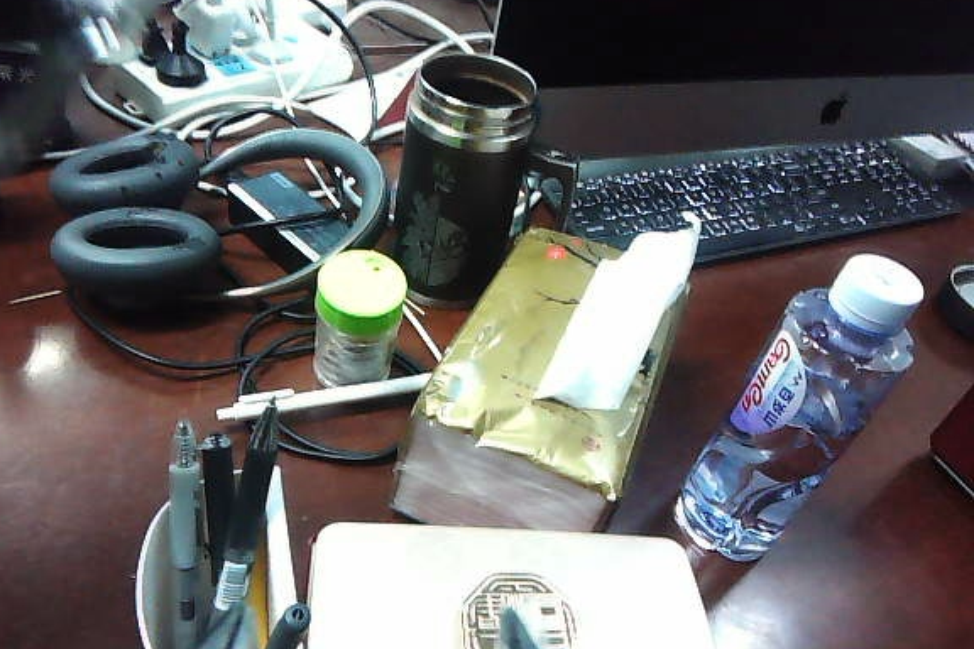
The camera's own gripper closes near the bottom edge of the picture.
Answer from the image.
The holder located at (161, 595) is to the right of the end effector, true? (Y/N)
N
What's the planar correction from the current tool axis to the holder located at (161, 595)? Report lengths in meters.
Move 0.097 m to the left and 0.152 m down.
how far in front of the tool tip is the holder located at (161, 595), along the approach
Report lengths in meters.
0.126 m or so.
